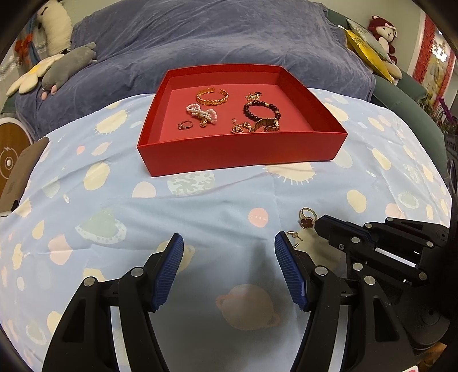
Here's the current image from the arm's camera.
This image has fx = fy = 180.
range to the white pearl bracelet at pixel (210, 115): 24 cm
